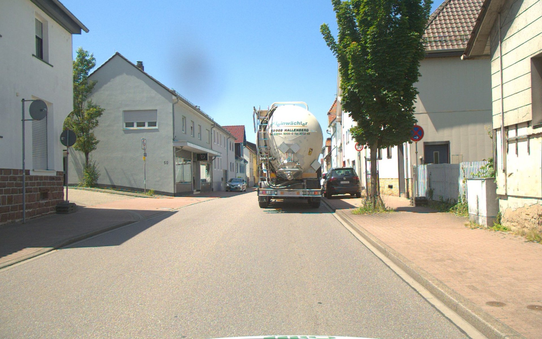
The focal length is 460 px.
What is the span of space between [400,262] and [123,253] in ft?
16.8

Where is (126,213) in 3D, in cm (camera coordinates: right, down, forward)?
(-575, 171, 1757)

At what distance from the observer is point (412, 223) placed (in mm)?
11298

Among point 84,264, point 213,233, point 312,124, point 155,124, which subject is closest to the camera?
point 84,264

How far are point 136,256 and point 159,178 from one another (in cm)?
2388

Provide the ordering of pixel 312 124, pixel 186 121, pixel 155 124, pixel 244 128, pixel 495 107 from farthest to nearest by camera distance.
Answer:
1. pixel 244 128
2. pixel 186 121
3. pixel 155 124
4. pixel 312 124
5. pixel 495 107

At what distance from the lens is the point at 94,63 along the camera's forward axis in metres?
30.9

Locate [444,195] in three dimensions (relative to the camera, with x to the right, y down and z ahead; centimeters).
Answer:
(554, 90, 1497)

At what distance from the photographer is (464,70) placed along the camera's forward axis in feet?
68.1

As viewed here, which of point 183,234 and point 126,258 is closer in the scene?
point 126,258

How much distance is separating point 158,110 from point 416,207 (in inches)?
839

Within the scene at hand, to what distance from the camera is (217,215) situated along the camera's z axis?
15.8 m

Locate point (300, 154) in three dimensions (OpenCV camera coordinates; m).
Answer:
(0.89, -0.41, 16.09)

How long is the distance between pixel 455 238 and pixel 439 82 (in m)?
13.1

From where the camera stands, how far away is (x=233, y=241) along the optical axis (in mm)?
9708

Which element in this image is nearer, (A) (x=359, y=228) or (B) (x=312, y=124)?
(A) (x=359, y=228)

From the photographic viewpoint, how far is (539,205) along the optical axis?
27.6ft

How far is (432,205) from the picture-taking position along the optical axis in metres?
15.6

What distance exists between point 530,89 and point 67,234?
10.8m

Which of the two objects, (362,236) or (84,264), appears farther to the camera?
(362,236)

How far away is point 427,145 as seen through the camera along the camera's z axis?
2109 cm

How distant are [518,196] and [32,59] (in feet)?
48.2

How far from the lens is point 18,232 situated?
38.4ft
